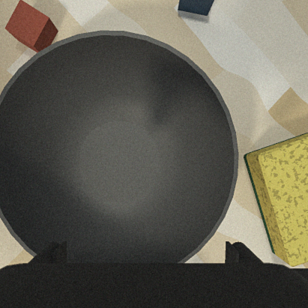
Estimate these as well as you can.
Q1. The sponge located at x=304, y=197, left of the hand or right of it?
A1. Right.

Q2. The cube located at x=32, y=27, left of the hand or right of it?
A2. Left.

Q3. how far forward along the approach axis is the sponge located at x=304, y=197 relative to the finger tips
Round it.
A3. Approx. 9 centimetres.

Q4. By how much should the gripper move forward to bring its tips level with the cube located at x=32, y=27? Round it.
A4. Approx. 10 centimetres.

